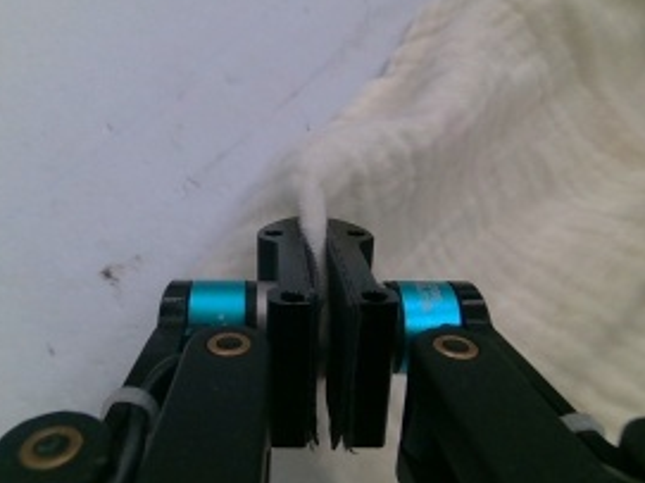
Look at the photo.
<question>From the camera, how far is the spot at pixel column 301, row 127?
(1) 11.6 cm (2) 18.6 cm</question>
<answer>(2)</answer>
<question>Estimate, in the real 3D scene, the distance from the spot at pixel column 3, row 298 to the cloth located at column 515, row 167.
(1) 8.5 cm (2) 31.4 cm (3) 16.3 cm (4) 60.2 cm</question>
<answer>(3)</answer>
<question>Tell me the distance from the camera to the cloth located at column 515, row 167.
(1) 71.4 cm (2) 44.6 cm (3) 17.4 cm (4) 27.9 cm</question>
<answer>(3)</answer>
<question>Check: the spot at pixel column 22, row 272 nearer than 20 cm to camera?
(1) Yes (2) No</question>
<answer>(1)</answer>
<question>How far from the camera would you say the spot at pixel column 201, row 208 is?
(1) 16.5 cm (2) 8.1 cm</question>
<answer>(1)</answer>
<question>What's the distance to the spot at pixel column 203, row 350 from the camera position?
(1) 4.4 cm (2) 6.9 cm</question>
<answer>(2)</answer>
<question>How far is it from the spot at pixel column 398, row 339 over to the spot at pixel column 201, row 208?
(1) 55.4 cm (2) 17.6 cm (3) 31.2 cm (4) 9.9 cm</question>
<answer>(4)</answer>
